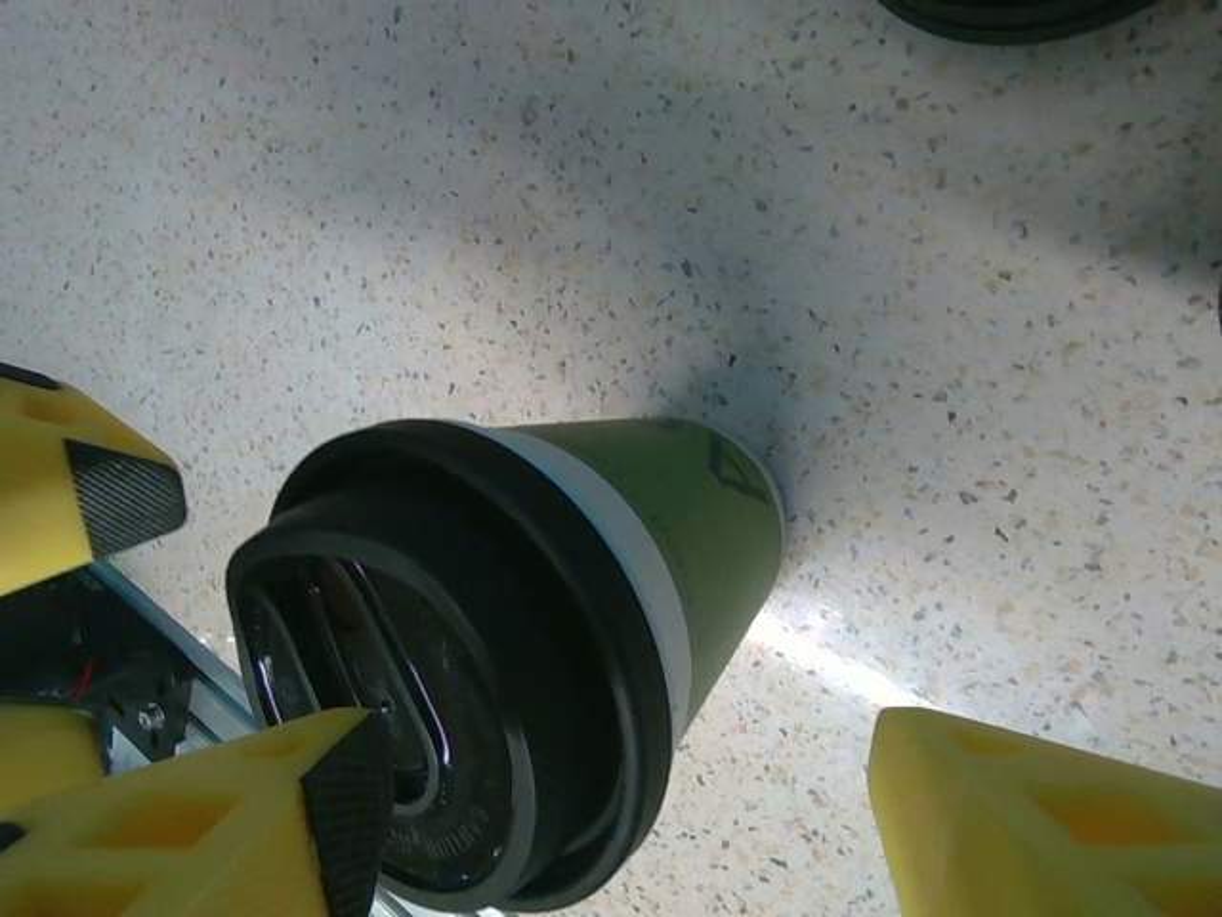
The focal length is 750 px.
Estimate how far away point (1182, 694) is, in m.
0.173
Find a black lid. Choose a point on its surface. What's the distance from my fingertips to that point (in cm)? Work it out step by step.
Where the fingertips would meet: at (624, 744), depth ≈ 9.3 cm
Black lid: at (426, 583), depth ≈ 10.4 cm
Ahead = object depth - fingertip depth = 10.4 - 9.3 = 1.1 cm
Right of the fingertips ≈ -2.7 cm
Down from the fingertips ≈ -1.8 cm
Straight-line distance = √(ahead² + right² + down²) = √(1.1² + (-2.7)² + (-1.8)²) = 3.4 cm
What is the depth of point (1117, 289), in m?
0.165
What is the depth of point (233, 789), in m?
0.070
